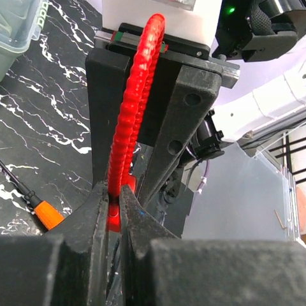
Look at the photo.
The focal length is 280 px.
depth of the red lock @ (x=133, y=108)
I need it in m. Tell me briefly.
The estimated depth of the red lock @ (x=133, y=108) from the camera is 0.107 meters.
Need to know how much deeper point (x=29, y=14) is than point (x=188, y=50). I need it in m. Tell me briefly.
Seen from the camera, point (x=29, y=14) lies further off than point (x=188, y=50) by about 0.176 meters.
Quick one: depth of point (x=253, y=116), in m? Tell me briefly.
The camera sees point (x=253, y=116) at a depth of 0.500 meters.
